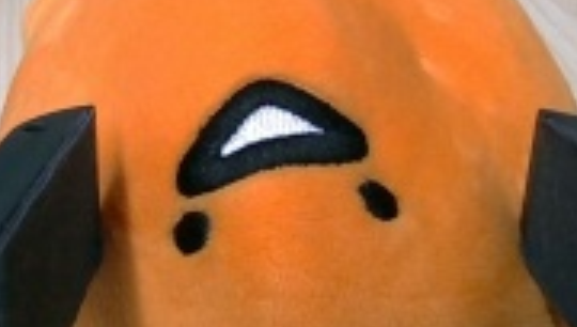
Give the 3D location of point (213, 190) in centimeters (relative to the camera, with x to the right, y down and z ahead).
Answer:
(-1.0, 0.3, 8.8)

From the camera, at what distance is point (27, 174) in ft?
0.244

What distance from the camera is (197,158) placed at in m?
0.091

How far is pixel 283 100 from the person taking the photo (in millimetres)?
91

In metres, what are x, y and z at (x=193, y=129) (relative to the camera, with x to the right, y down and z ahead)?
(-0.013, -0.005, 0.091)

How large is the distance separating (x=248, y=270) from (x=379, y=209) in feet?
0.063

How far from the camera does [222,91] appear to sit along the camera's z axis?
0.300 ft

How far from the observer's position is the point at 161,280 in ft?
0.291

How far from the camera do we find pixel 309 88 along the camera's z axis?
0.091 meters

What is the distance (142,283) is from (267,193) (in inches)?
0.79

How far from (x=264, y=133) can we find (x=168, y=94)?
0.015 metres

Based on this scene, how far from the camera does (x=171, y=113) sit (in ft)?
0.305

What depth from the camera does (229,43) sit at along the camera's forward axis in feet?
0.307

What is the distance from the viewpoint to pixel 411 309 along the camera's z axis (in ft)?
0.290

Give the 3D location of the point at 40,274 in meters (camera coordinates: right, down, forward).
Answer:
(-0.026, 0.012, 0.073)
